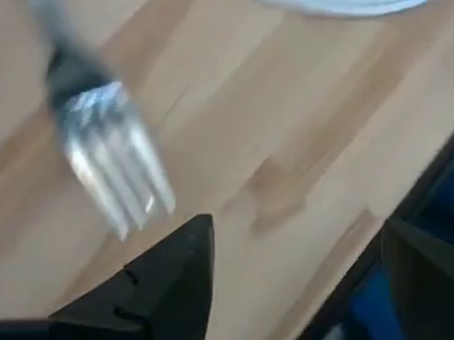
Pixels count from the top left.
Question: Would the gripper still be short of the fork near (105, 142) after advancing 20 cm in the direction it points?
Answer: no

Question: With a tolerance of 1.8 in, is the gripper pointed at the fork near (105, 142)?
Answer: no

